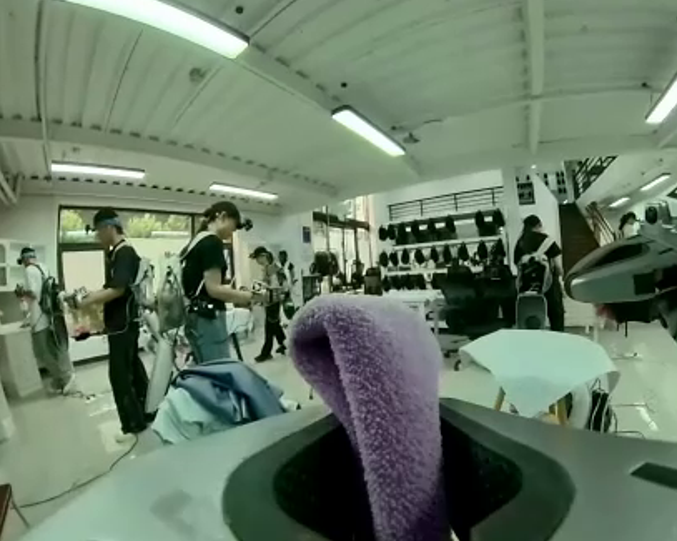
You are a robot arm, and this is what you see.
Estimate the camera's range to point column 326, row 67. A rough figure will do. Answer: It's roughly 1.9 metres from the lens.
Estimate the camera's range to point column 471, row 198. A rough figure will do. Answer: It's roughly 3.6 metres from the lens.
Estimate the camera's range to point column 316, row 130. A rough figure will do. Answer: It's roughly 2.9 metres from the lens.
